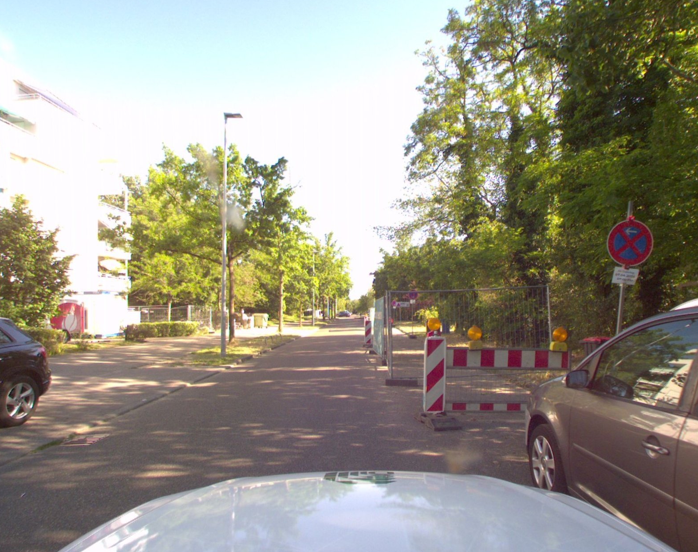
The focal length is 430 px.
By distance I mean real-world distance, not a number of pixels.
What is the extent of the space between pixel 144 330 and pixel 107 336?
712 cm

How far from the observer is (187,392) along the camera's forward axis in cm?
884

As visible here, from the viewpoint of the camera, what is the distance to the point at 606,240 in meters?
5.71

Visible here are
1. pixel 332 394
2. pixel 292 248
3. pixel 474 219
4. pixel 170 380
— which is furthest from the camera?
pixel 292 248

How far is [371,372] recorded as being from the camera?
10733 millimetres

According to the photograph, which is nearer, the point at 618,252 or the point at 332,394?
the point at 618,252

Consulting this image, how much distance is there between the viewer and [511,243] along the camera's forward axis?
12811mm

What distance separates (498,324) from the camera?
14317 mm

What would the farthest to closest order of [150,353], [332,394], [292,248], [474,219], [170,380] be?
[292,248] > [474,219] > [150,353] > [170,380] > [332,394]

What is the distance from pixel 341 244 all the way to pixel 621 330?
77220mm

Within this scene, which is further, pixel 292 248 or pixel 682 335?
pixel 292 248

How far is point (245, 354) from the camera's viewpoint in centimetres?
1610

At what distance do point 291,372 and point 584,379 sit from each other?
367 inches

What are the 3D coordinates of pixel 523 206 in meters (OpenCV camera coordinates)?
(2.97, -1.16, 7.39)

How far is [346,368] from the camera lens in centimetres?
1170

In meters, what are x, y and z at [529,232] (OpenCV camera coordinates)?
(6.02, -1.42, 14.46)

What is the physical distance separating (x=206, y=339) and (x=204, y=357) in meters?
10.2

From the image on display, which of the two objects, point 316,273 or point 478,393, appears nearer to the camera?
point 478,393

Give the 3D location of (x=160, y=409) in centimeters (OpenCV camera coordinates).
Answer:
(-321, 226, 723)

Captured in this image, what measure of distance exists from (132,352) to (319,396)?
1135 centimetres

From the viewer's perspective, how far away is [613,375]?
2835 millimetres

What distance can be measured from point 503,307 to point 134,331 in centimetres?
1788

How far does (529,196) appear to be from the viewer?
7377 millimetres
